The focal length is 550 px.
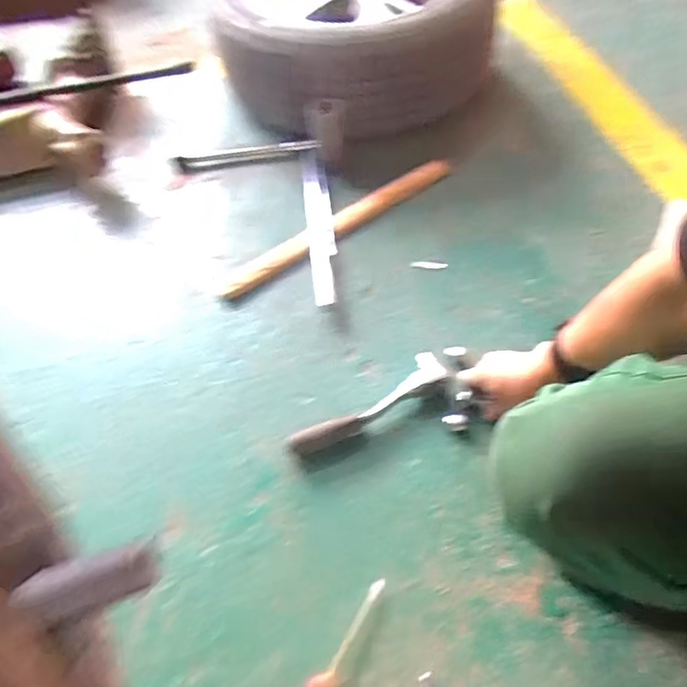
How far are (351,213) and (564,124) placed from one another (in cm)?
59.2

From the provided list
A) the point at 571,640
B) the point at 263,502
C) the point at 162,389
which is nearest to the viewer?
the point at 571,640

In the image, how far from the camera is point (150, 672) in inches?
23.85

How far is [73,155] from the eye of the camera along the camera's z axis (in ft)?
3.420

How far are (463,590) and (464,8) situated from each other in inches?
39.31

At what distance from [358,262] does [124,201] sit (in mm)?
507

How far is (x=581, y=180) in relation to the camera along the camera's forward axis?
1.184 m

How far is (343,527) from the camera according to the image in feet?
2.265

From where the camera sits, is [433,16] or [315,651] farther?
[433,16]

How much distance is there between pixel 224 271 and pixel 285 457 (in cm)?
36.8

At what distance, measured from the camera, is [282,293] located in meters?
0.926

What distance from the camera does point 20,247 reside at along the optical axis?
3.579 ft

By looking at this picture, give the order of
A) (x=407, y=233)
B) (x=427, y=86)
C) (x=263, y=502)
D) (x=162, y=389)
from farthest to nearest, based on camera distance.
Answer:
(x=427, y=86) > (x=407, y=233) > (x=162, y=389) > (x=263, y=502)

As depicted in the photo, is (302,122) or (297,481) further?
(302,122)

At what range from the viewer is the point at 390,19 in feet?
3.578

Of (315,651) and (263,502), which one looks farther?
(263,502)

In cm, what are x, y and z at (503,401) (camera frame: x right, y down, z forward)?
(19.6, 7.2, 66.9)

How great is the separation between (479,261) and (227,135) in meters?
0.708

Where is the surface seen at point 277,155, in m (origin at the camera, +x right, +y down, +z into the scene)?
(-0.132, -0.379, 1.139)

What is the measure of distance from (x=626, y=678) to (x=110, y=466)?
671mm

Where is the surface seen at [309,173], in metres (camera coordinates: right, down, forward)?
(-0.065, -0.335, 1.108)

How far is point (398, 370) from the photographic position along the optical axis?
0.820m

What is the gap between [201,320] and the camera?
2.985 feet
